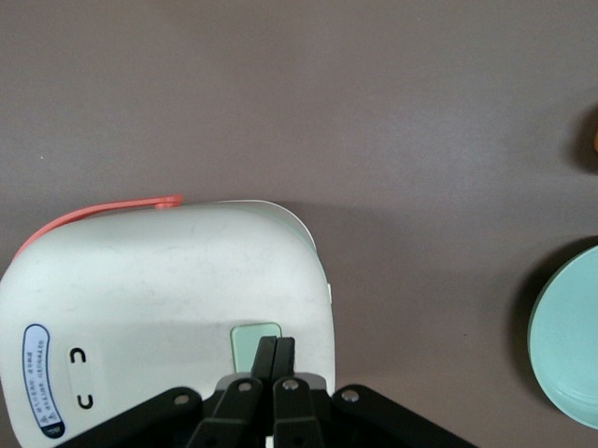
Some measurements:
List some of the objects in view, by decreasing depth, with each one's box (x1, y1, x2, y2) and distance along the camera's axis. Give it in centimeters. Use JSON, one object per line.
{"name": "mint green plate", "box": [528, 247, 598, 428], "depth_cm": 35.9}
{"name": "white toy bread machine", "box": [0, 196, 335, 448], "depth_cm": 18.2}

